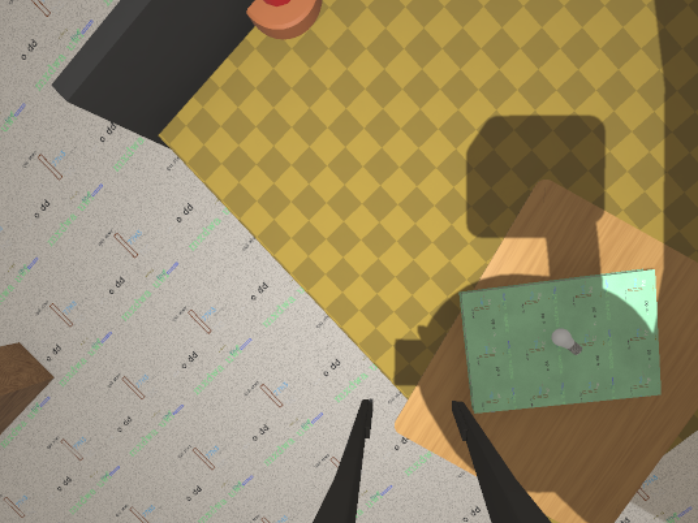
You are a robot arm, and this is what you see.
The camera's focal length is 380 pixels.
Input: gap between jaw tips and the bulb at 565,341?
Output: roughly 31.1 centimetres
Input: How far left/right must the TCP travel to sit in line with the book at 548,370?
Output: 17.4 centimetres to the right
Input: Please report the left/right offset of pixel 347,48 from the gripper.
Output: 6.1 centimetres to the left
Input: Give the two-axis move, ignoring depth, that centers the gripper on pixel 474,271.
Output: 9.0 centimetres to the right, 3.4 centimetres up
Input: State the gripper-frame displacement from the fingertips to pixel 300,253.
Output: 12.2 centimetres to the left, 5.5 centimetres up, 31.1 centimetres forward
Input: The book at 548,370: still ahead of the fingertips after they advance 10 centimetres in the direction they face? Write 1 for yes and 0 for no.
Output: 1
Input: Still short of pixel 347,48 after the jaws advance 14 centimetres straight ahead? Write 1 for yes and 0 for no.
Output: 1
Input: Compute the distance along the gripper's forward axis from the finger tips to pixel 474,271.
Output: roughly 30.1 centimetres
